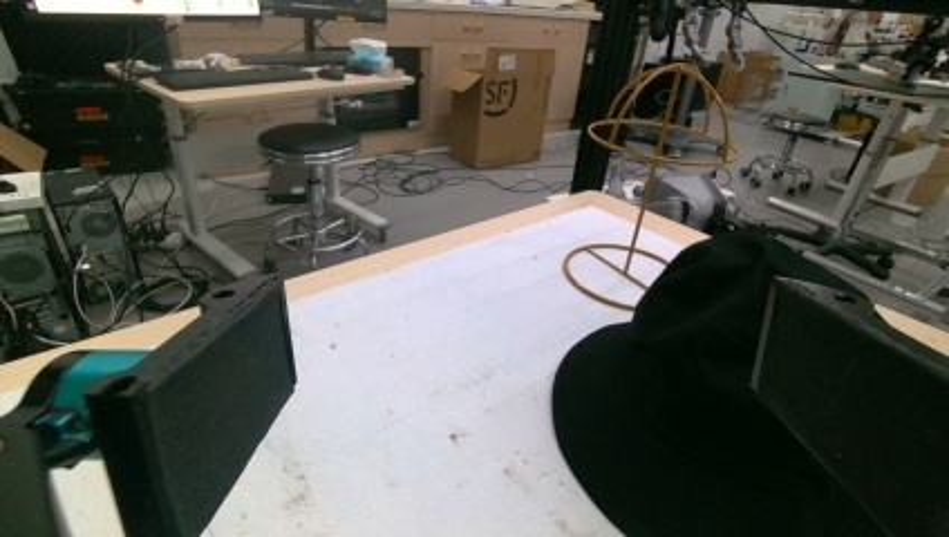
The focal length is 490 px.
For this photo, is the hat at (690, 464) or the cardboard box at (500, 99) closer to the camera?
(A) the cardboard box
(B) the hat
B
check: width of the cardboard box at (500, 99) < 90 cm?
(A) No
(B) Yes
B
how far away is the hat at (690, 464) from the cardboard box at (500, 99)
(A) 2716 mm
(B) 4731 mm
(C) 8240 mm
A
